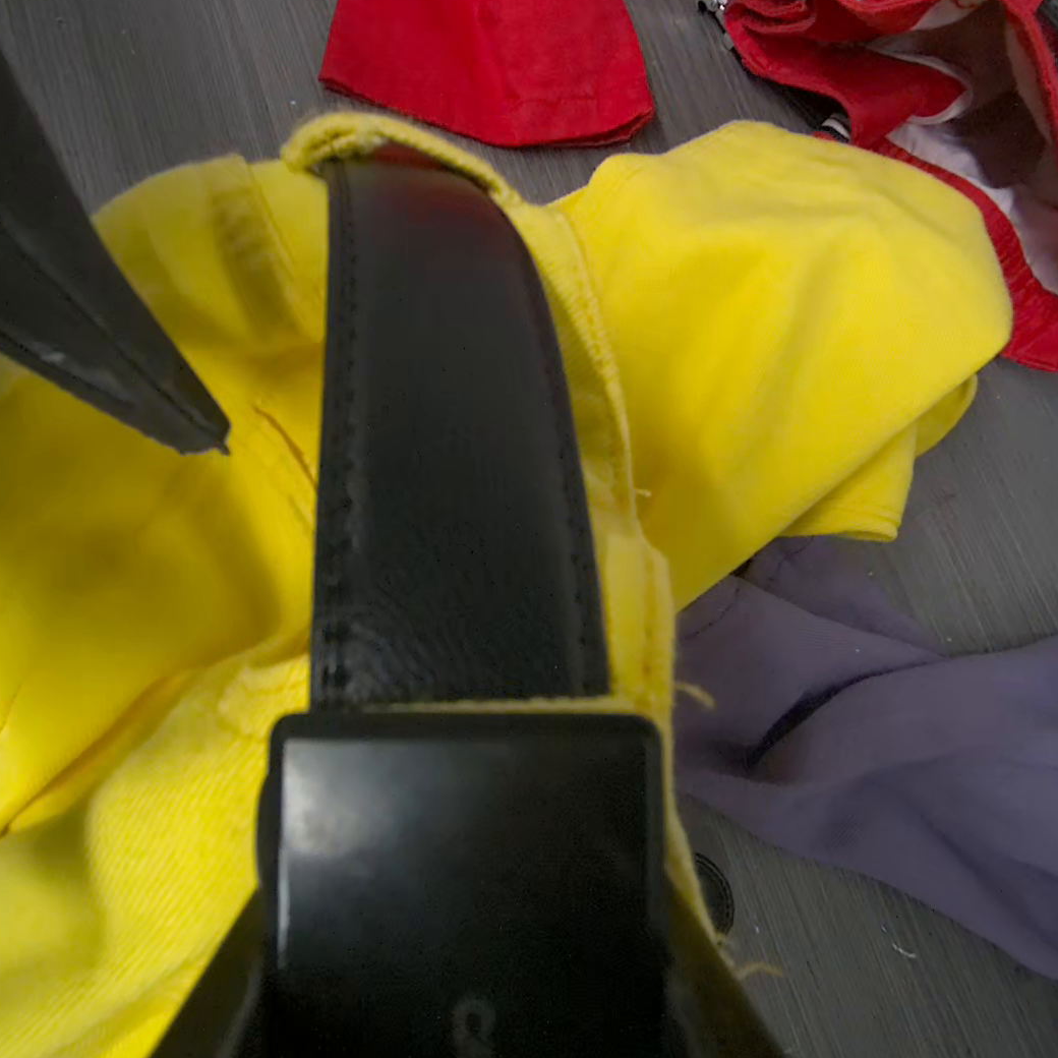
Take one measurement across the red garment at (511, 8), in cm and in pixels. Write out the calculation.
Real size ≈ 14.7 cm
Opposite edges: (336, 8), (625, 8)
Size in the image = 625 − 336 = 289 px
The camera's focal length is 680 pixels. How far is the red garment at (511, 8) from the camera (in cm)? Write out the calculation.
Depth = focal length × real size / size in the image = 680 × 14.7 / 289 = 34.6 cm
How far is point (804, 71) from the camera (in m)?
0.350
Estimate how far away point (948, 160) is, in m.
0.343
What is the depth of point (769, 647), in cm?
26.7
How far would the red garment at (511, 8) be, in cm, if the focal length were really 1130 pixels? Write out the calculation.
Depth = focal length × real size / size in the image = 1130 × 14.7 / 289 = 57.5 cm
